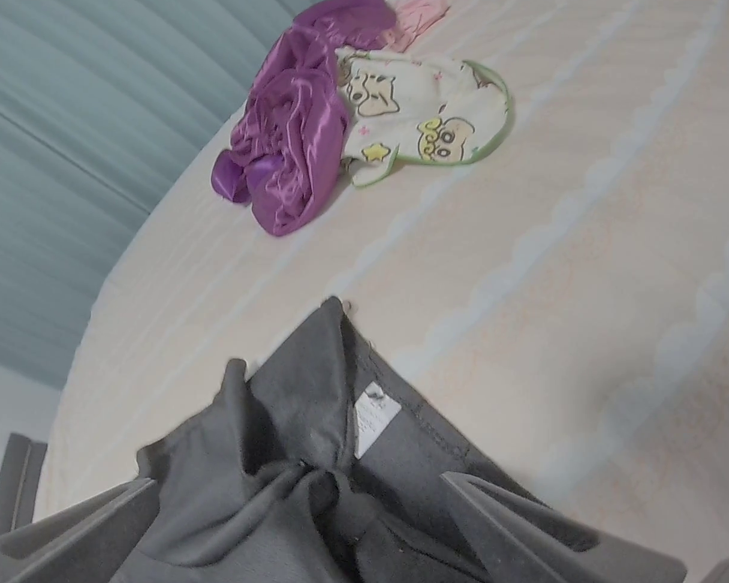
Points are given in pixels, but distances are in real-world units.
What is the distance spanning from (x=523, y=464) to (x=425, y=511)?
1.56 inches

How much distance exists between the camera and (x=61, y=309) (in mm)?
1309

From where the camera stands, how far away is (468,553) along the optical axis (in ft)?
0.275

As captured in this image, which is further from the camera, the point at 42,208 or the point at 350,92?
the point at 42,208

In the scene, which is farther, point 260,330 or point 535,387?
point 260,330

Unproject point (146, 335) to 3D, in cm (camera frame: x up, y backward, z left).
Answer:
(-5.9, -37.3, 31.3)

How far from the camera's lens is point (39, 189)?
975 millimetres

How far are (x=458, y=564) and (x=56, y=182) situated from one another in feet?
6.225

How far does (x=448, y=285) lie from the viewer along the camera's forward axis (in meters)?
0.159

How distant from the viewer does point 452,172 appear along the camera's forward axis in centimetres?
20.1

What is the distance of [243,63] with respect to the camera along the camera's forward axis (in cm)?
121.8

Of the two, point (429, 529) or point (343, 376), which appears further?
point (343, 376)

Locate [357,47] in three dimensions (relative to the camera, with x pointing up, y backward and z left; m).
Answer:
(0.263, -0.295, -0.005)

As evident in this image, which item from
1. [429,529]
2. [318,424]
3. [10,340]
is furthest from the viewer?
[10,340]

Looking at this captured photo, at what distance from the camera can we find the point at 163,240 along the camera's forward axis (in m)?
0.616

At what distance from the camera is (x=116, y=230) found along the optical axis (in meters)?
1.296

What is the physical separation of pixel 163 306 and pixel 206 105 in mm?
1322

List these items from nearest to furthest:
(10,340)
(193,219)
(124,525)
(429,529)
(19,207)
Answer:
1. (124,525)
2. (429,529)
3. (193,219)
4. (19,207)
5. (10,340)

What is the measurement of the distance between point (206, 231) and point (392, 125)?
333 mm

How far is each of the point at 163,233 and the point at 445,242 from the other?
729 mm

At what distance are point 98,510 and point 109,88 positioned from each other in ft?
5.606

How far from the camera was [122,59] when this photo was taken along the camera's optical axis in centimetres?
93.2

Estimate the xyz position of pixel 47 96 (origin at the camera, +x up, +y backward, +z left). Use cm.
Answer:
(96.7, -80.8, 134.3)
